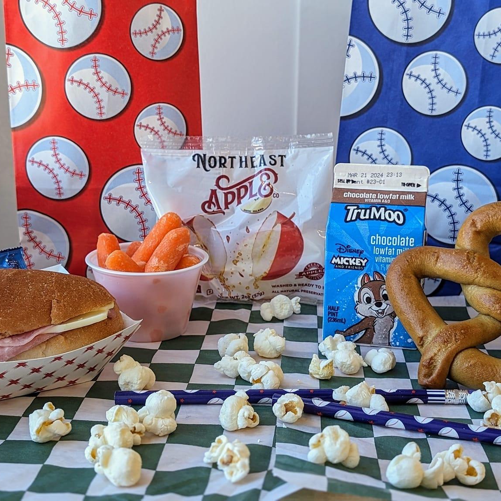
Operator: Tell me if the clear plastic cup of baby carrots at (x=151, y=278) would slide into a 0.052 metres opening without touching the sides. (Y/N)
Robot: N.
Operator: Depth of the clear plastic cup of baby carrots at (x=151, y=278) from the viewer?
Robot: 0.531 metres.
Operator: Estimate how far the soft pretzel at (x=498, y=307) lies from the clear plastic cup of baby carrots at (x=151, y=278) in the physical scene.
Robot: 0.199 metres.
Operator: distance camera the soft pretzel
Robot: 0.496 metres.
